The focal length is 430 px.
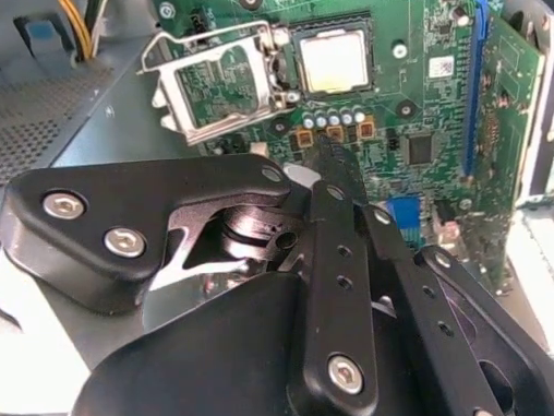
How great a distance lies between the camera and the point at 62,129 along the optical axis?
0.169 metres

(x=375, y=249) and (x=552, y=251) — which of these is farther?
(x=552, y=251)

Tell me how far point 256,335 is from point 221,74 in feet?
0.642

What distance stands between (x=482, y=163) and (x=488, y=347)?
15.6cm

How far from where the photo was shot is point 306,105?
25.0cm

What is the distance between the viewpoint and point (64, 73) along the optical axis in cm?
21.9

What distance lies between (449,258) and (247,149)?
172mm

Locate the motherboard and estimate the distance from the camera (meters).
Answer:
(422,97), 0.242 meters

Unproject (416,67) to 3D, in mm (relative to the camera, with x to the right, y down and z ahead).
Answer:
(76, -77, 230)

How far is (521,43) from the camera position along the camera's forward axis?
0.535 ft

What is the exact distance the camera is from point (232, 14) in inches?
8.63

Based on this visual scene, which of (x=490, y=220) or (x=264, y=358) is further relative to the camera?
(x=490, y=220)

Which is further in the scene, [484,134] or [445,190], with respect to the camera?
[445,190]

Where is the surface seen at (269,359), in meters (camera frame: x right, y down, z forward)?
(-0.001, 0.024, 0.071)

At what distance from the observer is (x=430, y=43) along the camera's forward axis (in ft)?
0.723

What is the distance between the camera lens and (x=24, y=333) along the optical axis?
0.081 meters

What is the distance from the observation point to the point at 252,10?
21.6 cm

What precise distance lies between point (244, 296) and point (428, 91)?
7.89 inches
